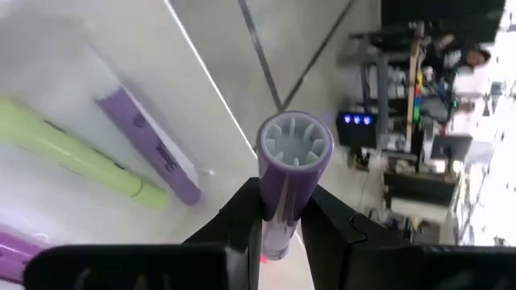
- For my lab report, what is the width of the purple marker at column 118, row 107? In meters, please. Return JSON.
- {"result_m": 0.017}
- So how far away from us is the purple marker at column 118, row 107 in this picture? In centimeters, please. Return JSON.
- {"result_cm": 16.3}
